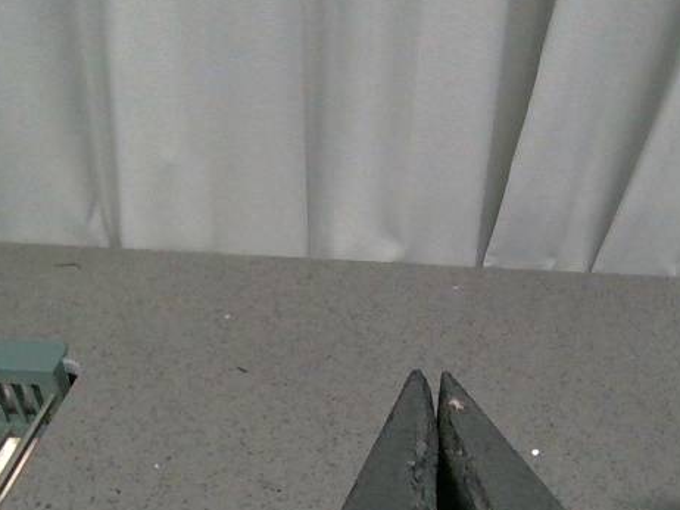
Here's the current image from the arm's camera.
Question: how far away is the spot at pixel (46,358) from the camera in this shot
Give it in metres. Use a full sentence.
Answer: From where the picture was taken, the spot at pixel (46,358) is about 0.481 metres away.

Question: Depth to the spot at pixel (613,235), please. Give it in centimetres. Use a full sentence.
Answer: The range from the camera to the spot at pixel (613,235) is 62.0 centimetres.

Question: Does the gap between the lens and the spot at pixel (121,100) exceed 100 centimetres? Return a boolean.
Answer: False

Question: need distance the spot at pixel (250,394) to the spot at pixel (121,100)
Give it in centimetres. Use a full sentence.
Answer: The Euclidean distance from the spot at pixel (250,394) to the spot at pixel (121,100) measures 31.5 centimetres.

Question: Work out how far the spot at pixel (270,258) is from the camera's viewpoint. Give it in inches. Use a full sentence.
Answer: Relative to the camera, the spot at pixel (270,258) sits at a depth of 25.6 inches.

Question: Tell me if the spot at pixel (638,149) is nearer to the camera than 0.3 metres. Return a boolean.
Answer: False

